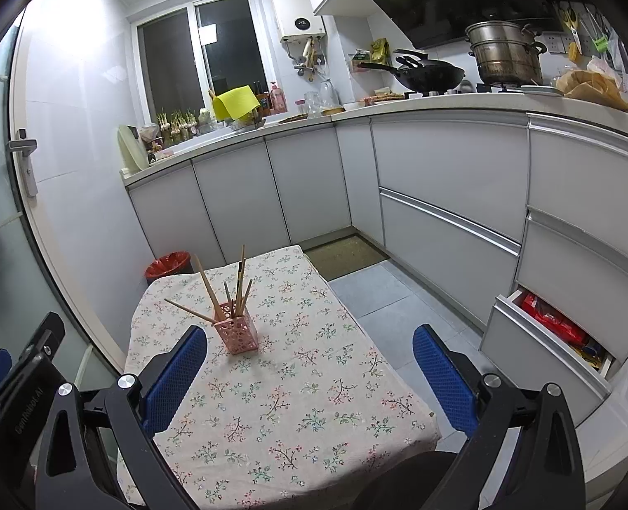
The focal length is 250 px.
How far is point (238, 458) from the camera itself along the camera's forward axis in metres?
0.303

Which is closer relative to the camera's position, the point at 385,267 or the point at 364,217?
the point at 385,267

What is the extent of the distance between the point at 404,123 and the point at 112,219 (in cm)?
125.4

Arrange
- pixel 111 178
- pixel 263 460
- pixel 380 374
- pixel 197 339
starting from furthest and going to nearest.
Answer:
pixel 111 178 > pixel 380 374 > pixel 263 460 > pixel 197 339

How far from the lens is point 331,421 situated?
13.77 inches

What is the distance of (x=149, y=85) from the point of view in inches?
52.55

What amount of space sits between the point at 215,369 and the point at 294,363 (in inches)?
7.17

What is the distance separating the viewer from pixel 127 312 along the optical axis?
804 millimetres

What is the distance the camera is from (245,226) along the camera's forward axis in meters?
1.374

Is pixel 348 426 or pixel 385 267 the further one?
pixel 385 267

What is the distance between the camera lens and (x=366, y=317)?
98.3 centimetres

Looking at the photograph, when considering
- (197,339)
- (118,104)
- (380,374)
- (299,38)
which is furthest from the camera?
(299,38)

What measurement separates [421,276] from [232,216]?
1000 mm

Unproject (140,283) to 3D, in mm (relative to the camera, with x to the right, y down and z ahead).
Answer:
(-825, 132, 1007)

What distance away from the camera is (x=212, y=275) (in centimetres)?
85.6

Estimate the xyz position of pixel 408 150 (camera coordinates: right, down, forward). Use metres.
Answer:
(0.339, -0.376, 0.820)

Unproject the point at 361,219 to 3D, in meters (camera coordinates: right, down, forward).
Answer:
(0.268, -0.203, 1.431)

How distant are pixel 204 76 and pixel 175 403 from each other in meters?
2.129

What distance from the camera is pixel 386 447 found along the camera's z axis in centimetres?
28.5

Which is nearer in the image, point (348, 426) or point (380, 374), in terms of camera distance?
point (348, 426)

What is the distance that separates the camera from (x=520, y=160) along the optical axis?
408mm

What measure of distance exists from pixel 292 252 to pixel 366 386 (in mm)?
579

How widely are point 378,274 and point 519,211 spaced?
0.811 meters
